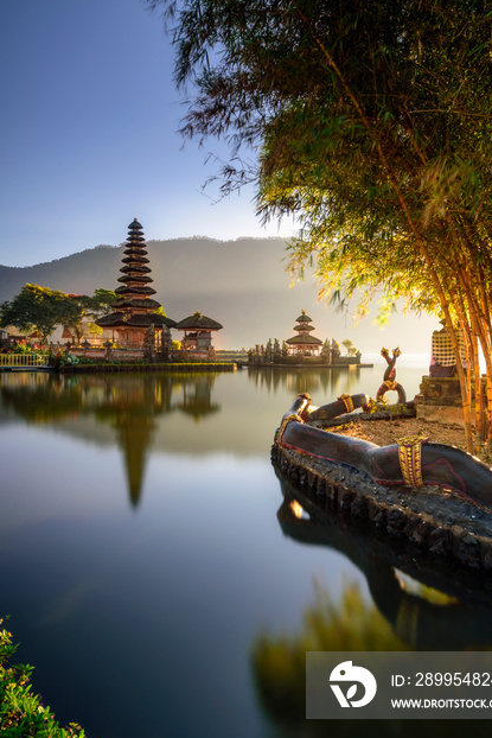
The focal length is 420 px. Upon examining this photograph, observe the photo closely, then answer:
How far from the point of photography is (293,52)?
11.8 ft

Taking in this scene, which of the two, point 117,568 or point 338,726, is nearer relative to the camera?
point 338,726

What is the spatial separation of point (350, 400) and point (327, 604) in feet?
16.0

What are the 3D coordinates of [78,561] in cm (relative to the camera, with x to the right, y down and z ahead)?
(-142, 164, 362)

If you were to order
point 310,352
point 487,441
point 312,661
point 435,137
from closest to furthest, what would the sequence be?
point 312,661
point 435,137
point 487,441
point 310,352

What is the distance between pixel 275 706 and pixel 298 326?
40241mm

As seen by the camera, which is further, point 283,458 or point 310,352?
point 310,352

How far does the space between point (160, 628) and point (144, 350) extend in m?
26.9

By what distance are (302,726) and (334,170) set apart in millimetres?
4275

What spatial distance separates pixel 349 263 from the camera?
6468 millimetres

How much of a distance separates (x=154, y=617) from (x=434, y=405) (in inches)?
294

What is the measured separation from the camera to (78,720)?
2.00 meters

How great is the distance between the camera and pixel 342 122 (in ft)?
10.1

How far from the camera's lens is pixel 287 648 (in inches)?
100

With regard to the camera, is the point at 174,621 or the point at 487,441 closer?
the point at 174,621

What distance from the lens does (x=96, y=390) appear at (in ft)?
54.8

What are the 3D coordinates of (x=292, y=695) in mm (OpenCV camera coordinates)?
(241, 1696, 2175)

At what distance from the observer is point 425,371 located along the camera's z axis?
4044 cm

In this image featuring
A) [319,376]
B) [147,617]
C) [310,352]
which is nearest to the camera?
[147,617]

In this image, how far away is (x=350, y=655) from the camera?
2.44 metres

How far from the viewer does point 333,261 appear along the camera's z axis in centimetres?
635

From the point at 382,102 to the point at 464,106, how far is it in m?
0.69

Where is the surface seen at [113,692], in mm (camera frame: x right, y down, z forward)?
(-681, 1660, 2176)
